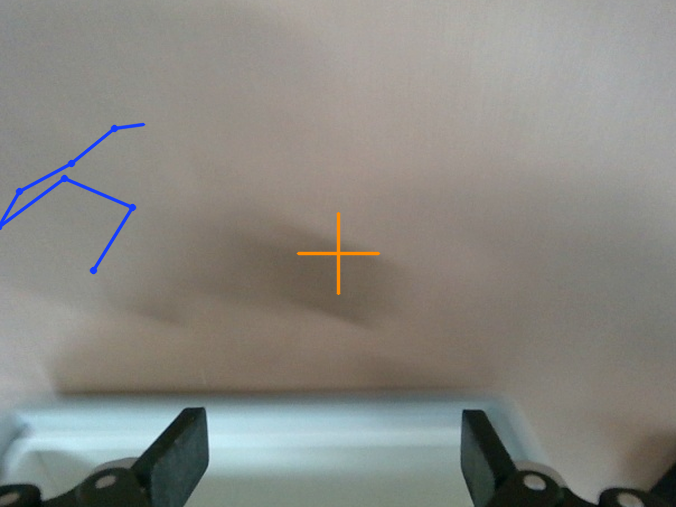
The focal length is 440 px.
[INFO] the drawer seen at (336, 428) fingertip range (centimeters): 7.3
